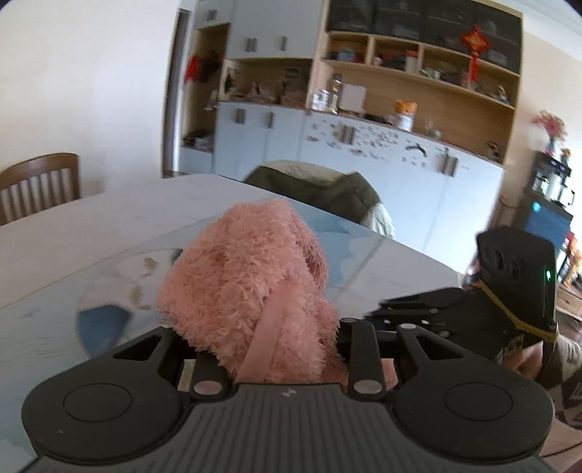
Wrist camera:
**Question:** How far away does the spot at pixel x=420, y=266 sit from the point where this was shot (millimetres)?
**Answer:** 477 mm

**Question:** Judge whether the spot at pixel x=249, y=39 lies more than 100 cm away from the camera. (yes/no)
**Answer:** yes

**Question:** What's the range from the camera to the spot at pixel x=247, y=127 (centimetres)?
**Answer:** 236.1 cm

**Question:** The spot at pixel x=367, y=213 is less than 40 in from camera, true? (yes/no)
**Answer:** yes

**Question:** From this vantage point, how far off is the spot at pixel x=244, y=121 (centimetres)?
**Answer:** 235.8 cm

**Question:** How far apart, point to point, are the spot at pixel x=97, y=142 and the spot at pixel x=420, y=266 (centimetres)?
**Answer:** 137.7 cm

